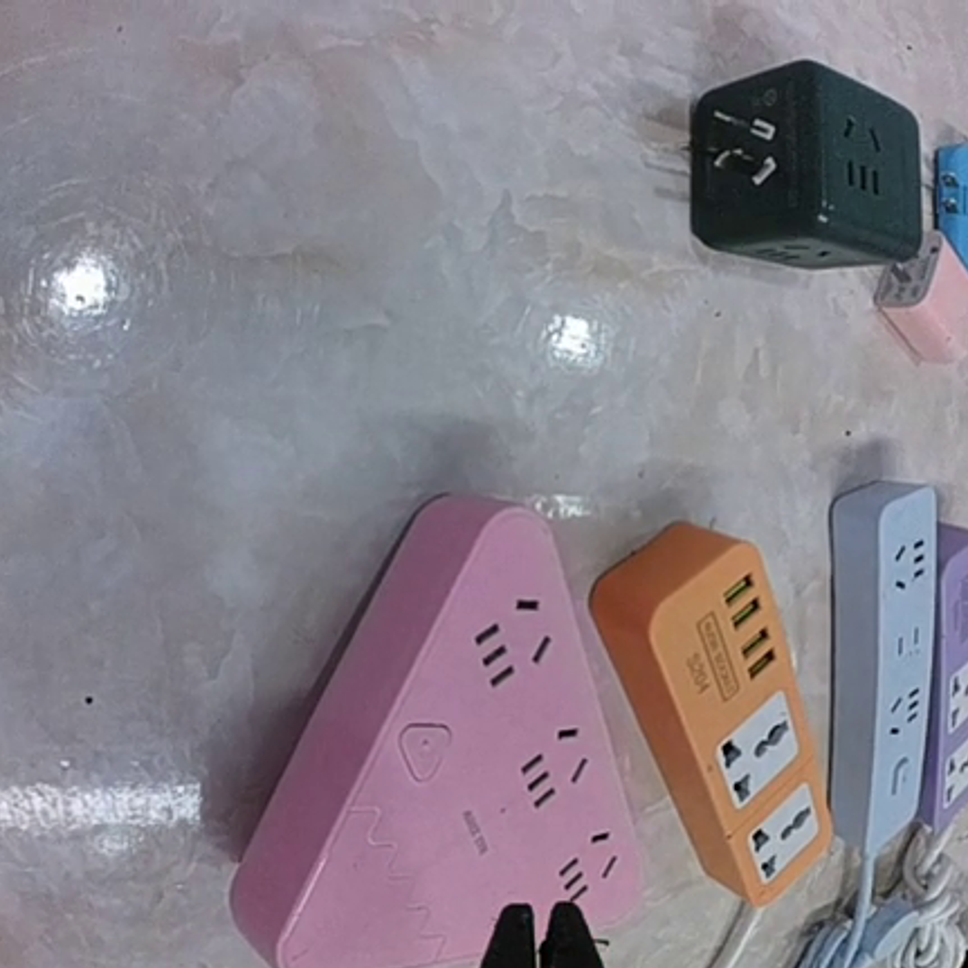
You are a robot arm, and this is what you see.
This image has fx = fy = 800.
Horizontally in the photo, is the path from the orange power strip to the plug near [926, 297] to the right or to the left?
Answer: Right
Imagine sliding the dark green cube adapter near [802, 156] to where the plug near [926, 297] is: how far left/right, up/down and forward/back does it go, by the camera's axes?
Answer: Right by 8.1cm; down by 1.3cm; forward by 8.0cm
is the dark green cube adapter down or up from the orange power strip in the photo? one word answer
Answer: Up
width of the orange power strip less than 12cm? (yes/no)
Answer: Yes
